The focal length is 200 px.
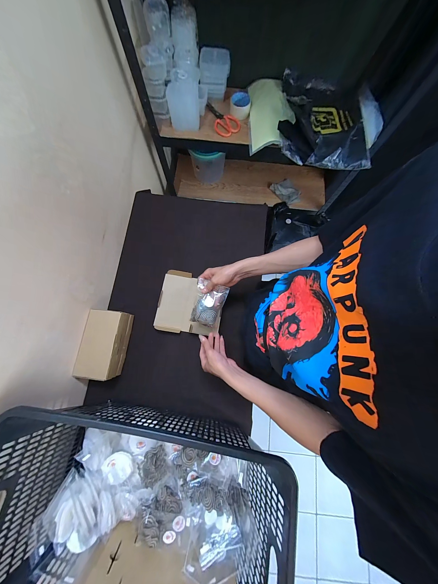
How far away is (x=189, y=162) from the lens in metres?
1.18

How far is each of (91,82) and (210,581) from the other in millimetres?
1366

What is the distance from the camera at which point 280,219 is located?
1.18m

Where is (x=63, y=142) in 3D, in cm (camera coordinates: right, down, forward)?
(-35.7, -34.2, 45.5)

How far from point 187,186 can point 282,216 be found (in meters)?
0.59

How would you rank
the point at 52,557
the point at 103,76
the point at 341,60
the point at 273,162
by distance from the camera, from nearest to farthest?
the point at 52,557, the point at 103,76, the point at 341,60, the point at 273,162

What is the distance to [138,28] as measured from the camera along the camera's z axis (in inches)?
28.34

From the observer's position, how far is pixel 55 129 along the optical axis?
0.43m

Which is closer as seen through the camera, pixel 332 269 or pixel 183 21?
pixel 332 269

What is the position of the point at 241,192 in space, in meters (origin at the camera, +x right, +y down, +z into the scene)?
(0.133, -0.586, 1.168)

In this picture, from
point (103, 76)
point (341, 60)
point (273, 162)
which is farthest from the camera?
point (273, 162)

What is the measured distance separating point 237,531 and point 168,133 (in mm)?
1307

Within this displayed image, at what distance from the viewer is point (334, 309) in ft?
0.90

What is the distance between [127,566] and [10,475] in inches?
12.89

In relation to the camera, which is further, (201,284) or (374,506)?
(201,284)

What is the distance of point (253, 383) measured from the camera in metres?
0.47

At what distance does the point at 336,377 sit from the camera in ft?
0.80

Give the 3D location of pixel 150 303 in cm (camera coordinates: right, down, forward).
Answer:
(-26.9, 4.3, 77.7)

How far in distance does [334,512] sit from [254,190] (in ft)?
6.65

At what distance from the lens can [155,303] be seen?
2.572ft

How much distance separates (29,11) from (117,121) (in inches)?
10.79

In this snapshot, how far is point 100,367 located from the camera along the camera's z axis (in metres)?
0.59
